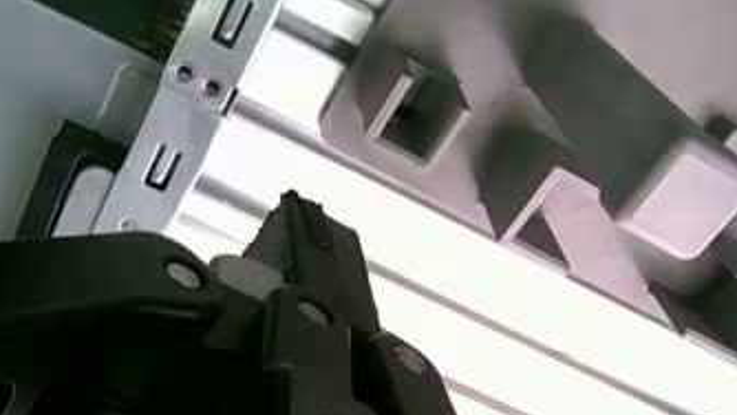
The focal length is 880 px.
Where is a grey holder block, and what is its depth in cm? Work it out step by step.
Pixel: (674, 186)
Edge pixels: (592, 180), (665, 97)
Size in pixels = sqrt((665 - 592)**2 + (180 - 97)**2) = 111 px
Physical size ~ 3.1 cm
Distance from the camera = focal length * physical size / size in pixels = 880 * 3.1 / 111 = 24.6 cm
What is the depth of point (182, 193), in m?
0.206
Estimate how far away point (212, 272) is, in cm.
12.0
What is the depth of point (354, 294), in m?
0.137
